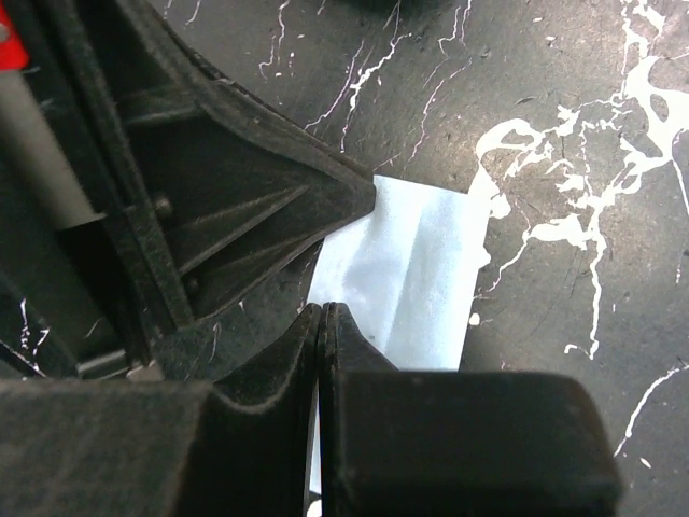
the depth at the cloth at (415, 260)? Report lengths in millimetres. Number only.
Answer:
164
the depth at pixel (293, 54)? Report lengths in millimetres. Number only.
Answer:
167
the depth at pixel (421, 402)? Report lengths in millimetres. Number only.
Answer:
33
